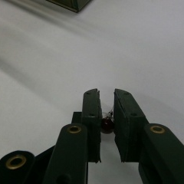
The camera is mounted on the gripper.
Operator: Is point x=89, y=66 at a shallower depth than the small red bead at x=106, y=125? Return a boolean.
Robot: false
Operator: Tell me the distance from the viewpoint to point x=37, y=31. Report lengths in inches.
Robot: 6.7 inches
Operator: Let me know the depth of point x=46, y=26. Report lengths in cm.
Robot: 17.2 centimetres
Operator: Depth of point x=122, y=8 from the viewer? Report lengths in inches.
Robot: 6.9 inches
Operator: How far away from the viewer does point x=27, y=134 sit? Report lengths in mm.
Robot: 120 millimetres
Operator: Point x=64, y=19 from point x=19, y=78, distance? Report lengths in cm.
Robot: 7.9 centimetres
